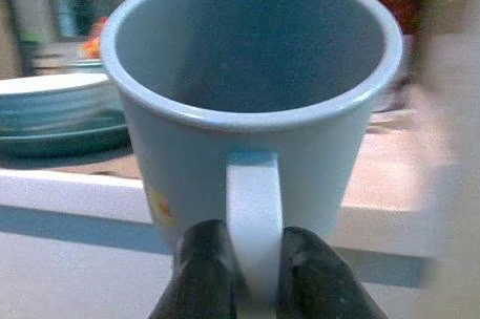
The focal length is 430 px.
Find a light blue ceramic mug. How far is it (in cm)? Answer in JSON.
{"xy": [250, 71], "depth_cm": 15.9}
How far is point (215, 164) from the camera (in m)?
0.10
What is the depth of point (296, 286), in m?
0.07
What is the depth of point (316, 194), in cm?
11.8
